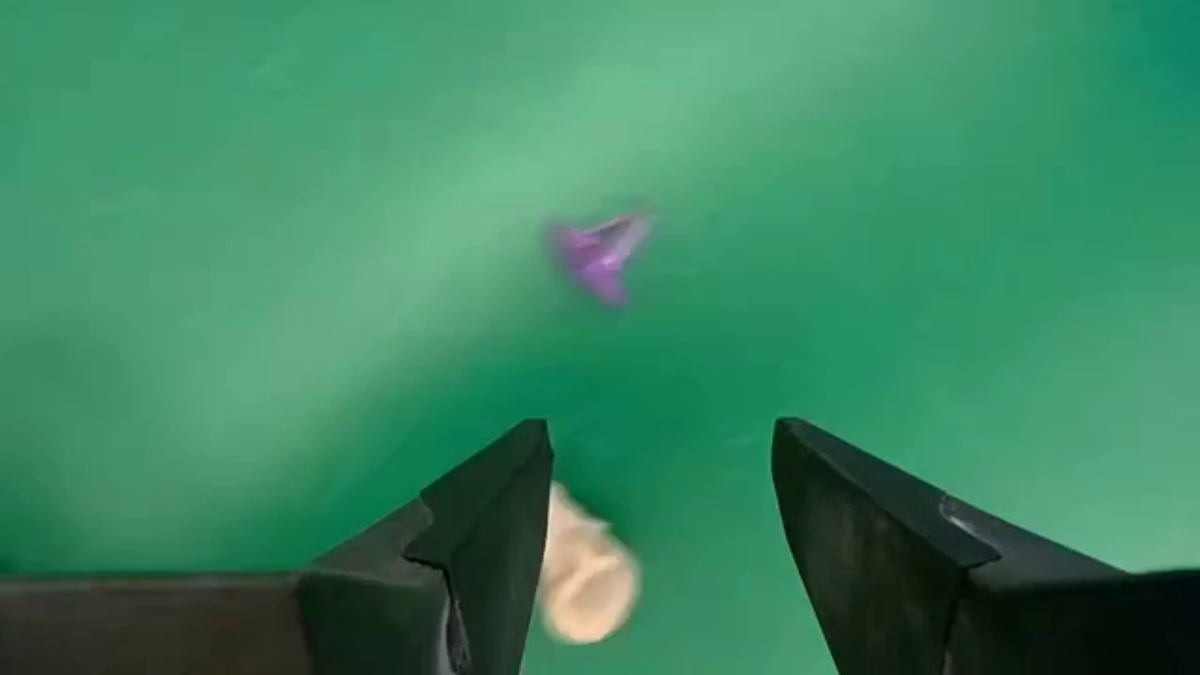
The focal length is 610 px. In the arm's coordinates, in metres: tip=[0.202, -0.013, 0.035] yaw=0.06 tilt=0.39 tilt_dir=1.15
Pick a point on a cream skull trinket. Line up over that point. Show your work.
Cream skull trinket: at (585, 572)
Spot straight below the gripper: (661, 448)
Error right in the picture ≈ -0.014 m
Error up in the picture ≈ -0.021 m
Picture right, in the arm's axes = (cos(yaw), sin(yaw)) = (cos(0.06), sin(0.06)) = (0.998, 0.060)
Picture up, in the arm's axes = (-sin(yaw), cos(yaw)) = (-0.060, 0.998)
Move = error right · picture right + error up · picture up = -0.014 · (0.998, 0.060) + (-0.021) · (-0.060, 0.998) = (-0.013, -0.022) m
Target = tip + move = (0.202, -0.013) + (-0.013, -0.022) = (0.189, -0.035) m
Distance to move = √((-0.013)² + (-0.022)²) = 0.026 m
Already lined up (within 0.02 m)? 0.026 ≥ 0.02, so no
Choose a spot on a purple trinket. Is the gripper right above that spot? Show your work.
Purple trinket: at (600, 254)
Spot straight below the gripper: (661, 448)
Error right in the picture ≈ -0.012 m
Error up in the picture ≈ 0.034 m
Picture right, in the arm's axes = (cos(yaw), sin(yaw)) = (cos(0.06), sin(0.06)) = (0.998, 0.060)
Picture up, in the arm's axes = (-sin(yaw), cos(yaw)) = (-0.060, 0.998)
Move = error right · picture right + error up · picture up = -0.012 · (0.998, 0.060) + 0.034 · (-0.060, 0.998) = (-0.014, 0.033) m
Target = tip + move = (0.202, -0.013) + (-0.014, 0.033) = (0.188, 0.020) m
Distance to move = √((-0.014)² + 0.033²) = 0.036 m
Lined up (within 0.02 m)? 0.036 ≥ 0.02, so no
